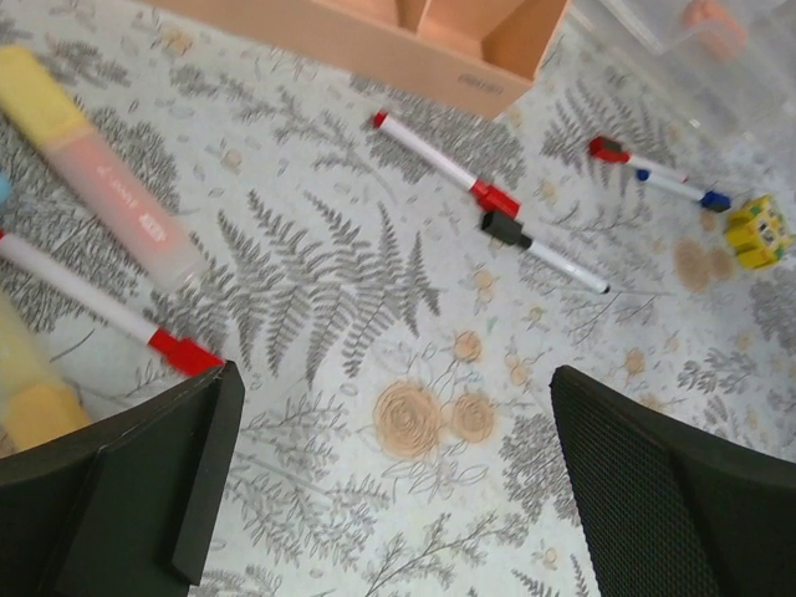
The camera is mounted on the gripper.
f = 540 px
To get my fingers lined up with the highlighter at (16, 81), which way and how far do I move sideways? Answer in a sentence. Answer: The arm's lateral step to align the jaws with the highlighter at (16, 81) is 6.0 inches to the left.
To get my fingers lined up with the red-capped marker at (493, 198), which way and how far do I move sideways? Answer in a sentence. Answer: The arm's lateral step to align the jaws with the red-capped marker at (493, 198) is 2.3 inches to the right.
How much more must the gripper move forward for its fingers to be level with the highlighter at (16, 81)? Answer in a sentence. Answer: Along the gripper's pointing direction, the highlighter at (16, 81) lies ahead of the fingertips by 4.9 inches.
How far ahead of your fingertips is the red-capped marker at (493, 198), counting only the way the gripper faces? Answer in a sentence. Answer: Depth-wise, along the approach, the red-capped marker at (493, 198) lies in front of the fingers by 7.0 inches.
